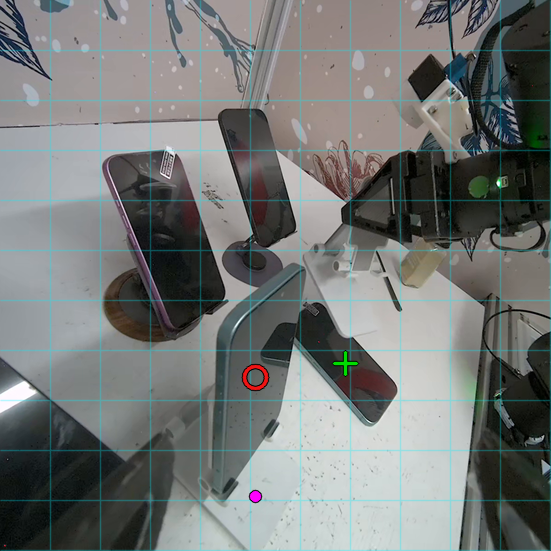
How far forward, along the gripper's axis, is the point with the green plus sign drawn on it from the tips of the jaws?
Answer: 8.8 in
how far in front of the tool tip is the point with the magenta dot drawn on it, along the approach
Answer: 3.2 in
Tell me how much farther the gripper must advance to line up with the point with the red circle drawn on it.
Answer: 2.9 in
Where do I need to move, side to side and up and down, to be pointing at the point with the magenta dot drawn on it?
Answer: left 2.0 in / down 6.6 in
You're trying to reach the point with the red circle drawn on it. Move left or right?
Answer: left
